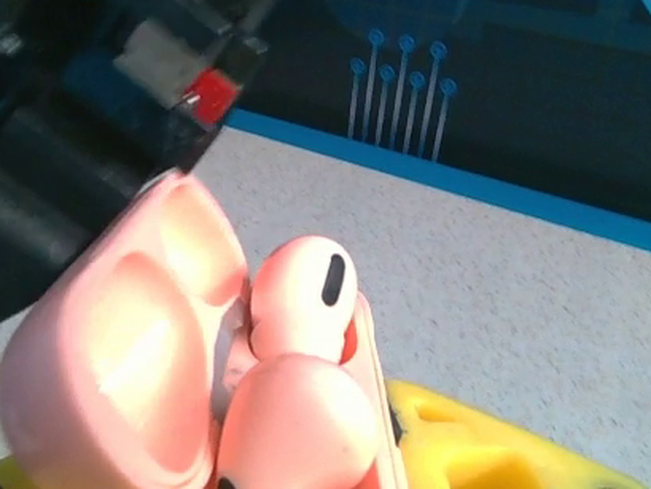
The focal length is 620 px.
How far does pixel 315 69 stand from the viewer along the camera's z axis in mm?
752

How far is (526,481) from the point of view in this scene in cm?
6.8

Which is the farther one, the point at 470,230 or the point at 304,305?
the point at 470,230

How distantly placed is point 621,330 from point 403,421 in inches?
20.14

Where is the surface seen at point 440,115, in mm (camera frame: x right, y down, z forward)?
(132, -149, 716)

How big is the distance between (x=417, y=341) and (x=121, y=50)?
1.479ft

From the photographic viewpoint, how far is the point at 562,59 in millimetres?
627

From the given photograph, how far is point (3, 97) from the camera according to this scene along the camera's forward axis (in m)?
0.08

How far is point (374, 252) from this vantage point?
58.9 cm

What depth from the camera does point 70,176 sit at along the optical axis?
78 mm

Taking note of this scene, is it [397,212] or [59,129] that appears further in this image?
[397,212]

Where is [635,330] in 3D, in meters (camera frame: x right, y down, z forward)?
(0.254, 0.070, 0.530)

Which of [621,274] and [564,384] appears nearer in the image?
[564,384]

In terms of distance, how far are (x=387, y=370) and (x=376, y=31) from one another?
1.317 ft

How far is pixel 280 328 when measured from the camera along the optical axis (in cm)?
7.8

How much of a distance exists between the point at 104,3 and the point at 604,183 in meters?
0.69

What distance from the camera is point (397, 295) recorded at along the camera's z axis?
542mm
